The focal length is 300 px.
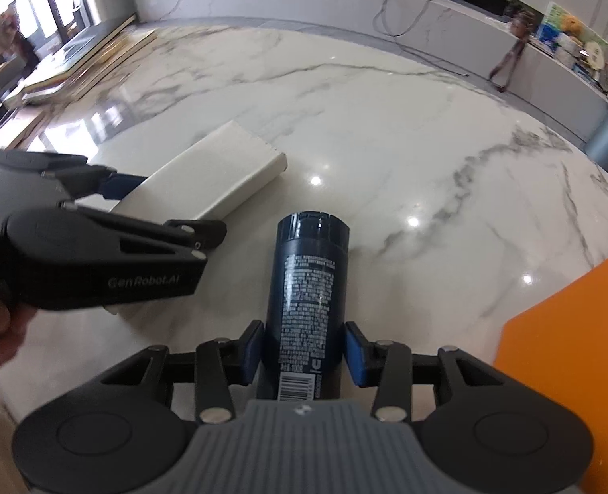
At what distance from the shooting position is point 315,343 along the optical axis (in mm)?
122

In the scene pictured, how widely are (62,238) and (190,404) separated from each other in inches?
4.31

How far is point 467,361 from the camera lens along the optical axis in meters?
0.07

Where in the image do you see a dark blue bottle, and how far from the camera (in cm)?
(307,293), 13.1 cm

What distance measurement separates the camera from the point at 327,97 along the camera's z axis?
10.76 inches

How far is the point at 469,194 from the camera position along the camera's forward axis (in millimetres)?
218

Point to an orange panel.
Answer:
[568, 369]

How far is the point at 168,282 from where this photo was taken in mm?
109

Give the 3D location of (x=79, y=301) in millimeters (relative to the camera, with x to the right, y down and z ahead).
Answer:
(-75, 17, 78)

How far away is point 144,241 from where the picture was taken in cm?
10.6

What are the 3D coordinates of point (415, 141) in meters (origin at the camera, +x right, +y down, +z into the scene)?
(0.100, -0.096, 0.245)

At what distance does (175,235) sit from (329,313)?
0.258 ft

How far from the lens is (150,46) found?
37.9cm

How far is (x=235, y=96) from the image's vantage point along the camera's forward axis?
276 mm

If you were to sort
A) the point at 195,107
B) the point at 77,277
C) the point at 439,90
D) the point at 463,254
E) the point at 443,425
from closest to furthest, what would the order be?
the point at 443,425 → the point at 77,277 → the point at 463,254 → the point at 195,107 → the point at 439,90

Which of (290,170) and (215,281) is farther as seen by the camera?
(290,170)

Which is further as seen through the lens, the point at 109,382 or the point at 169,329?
the point at 169,329

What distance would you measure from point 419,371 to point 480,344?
0.369ft

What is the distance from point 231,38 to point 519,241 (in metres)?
0.45
